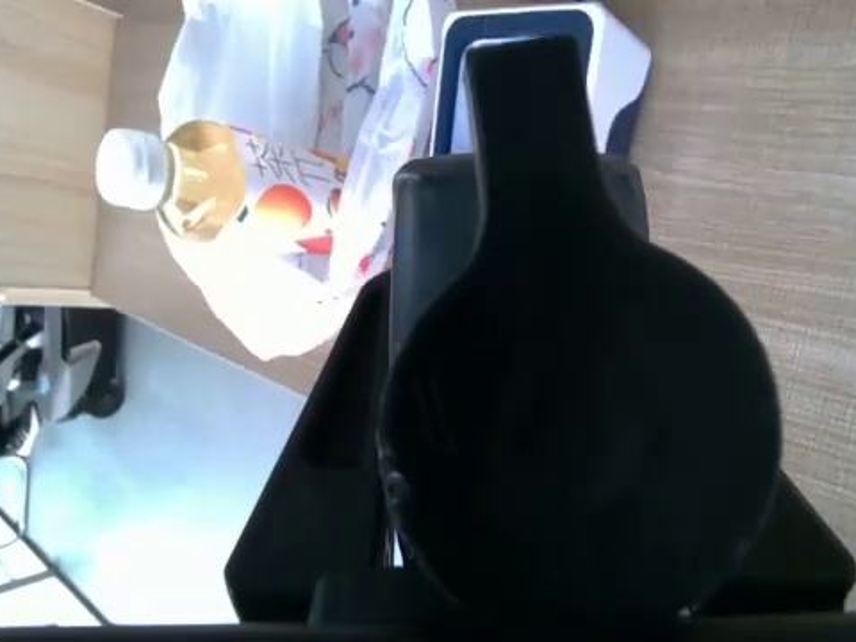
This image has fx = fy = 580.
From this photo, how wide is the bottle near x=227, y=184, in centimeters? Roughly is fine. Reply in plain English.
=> The width across the bottle near x=227, y=184 works out to 6cm.
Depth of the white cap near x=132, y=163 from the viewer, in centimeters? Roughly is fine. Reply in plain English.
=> The white cap near x=132, y=163 has a depth from the camera of 29cm.
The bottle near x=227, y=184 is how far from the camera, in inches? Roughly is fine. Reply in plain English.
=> The distance between the lens and the bottle near x=227, y=184 is 13in.
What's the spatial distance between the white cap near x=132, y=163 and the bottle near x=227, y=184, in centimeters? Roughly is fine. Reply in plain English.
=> The real-world distance between the white cap near x=132, y=163 and the bottle near x=227, y=184 is approximately 5cm.
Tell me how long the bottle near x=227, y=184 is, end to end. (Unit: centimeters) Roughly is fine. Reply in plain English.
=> The physical length of the bottle near x=227, y=184 comes to roughly 13cm.
